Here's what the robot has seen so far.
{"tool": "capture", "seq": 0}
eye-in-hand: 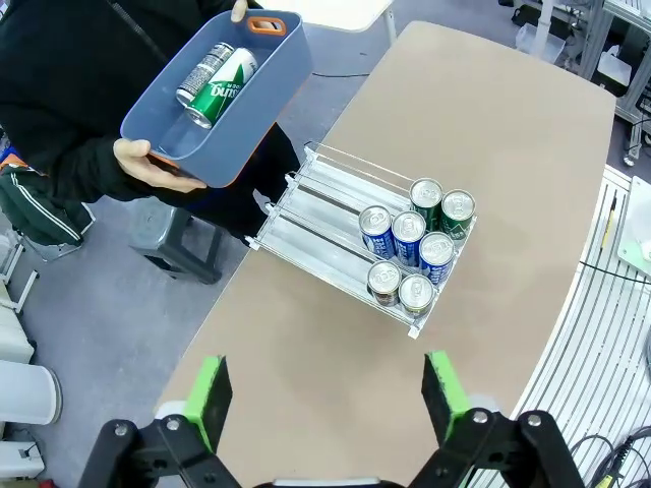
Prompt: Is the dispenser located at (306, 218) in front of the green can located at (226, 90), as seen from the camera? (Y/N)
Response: N.

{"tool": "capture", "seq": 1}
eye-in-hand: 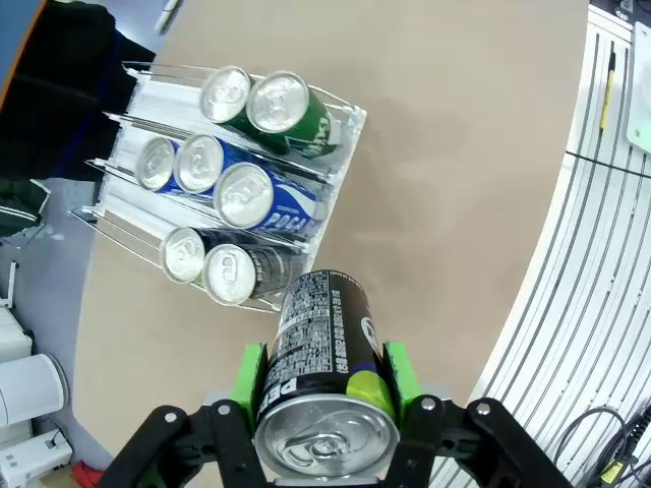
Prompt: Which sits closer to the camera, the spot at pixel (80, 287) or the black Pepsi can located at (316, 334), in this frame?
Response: The closer one is the black Pepsi can located at (316, 334).

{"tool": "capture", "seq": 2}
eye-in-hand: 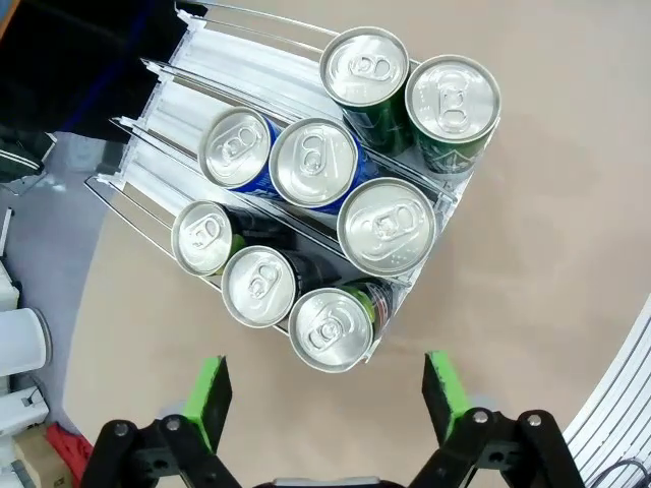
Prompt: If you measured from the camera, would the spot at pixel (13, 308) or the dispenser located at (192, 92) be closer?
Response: Should be the dispenser located at (192, 92).

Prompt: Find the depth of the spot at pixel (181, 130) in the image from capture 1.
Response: Around 46.0 centimeters.

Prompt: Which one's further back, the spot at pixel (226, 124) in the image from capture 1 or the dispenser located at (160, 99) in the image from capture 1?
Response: the dispenser located at (160, 99) in the image from capture 1

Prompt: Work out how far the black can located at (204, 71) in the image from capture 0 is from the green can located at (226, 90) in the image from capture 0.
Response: Somewhere around 6.0 centimeters.

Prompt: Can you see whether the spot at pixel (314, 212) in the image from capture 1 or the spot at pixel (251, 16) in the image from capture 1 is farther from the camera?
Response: My answer is the spot at pixel (251, 16) in the image from capture 1.

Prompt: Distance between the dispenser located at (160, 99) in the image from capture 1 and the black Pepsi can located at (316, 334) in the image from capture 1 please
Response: The distance is about 48.9 centimeters.

